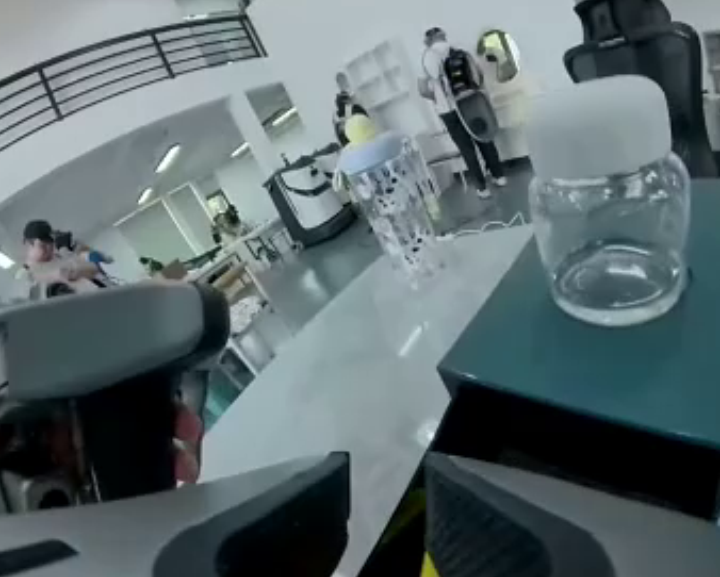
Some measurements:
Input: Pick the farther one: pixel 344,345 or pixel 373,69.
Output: Pixel 373,69
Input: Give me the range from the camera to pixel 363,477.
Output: About 0.24 m
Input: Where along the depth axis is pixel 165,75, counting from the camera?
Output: About 3.57 m
